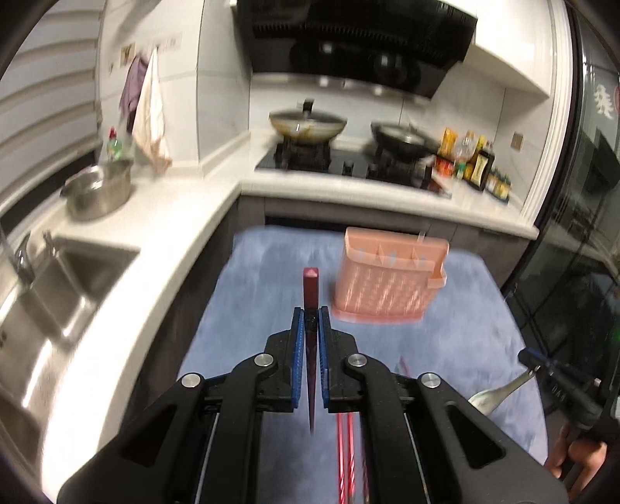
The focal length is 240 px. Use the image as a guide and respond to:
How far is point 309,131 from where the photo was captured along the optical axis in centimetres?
79.2

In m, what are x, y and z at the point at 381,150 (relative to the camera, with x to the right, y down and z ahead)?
(0.327, -0.467, 1.001)

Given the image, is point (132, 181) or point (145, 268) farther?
point (132, 181)

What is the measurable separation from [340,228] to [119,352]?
735mm

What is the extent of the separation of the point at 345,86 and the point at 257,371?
1.217 m

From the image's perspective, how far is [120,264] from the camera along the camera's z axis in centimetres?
37.2

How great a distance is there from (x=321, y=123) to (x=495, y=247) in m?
0.912

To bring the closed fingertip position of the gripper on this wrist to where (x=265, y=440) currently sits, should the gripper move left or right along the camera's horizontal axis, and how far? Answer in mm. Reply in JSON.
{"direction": "left", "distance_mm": 61}

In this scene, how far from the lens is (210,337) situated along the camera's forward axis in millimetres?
360

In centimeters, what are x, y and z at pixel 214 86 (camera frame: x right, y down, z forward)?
(-33.6, -57.5, 63.6)

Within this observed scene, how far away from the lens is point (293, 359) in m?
0.078

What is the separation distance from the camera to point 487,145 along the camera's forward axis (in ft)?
2.800

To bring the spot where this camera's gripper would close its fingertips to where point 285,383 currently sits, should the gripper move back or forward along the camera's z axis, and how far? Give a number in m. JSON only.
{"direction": "back", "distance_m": 0.063}

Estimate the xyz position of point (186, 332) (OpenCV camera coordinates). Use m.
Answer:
(-0.279, 0.183, 0.465)

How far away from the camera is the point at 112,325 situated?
0.268 m

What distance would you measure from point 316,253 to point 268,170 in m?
0.415

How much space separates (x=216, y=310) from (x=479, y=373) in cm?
51.4

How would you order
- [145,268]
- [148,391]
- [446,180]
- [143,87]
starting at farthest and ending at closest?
[446,180], [143,87], [145,268], [148,391]

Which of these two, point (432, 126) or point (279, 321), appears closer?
point (279, 321)

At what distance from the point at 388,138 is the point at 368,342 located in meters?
0.790

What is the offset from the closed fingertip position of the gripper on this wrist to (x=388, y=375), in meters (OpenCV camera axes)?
(0.025, 0.004, -0.066)

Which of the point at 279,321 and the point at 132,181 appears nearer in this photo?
the point at 279,321

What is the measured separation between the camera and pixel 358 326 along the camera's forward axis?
1.341ft

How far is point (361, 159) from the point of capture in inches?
40.46

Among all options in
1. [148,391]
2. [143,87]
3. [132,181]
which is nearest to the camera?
[148,391]

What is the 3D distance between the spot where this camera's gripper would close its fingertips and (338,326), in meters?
0.298

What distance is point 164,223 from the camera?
1.628 ft
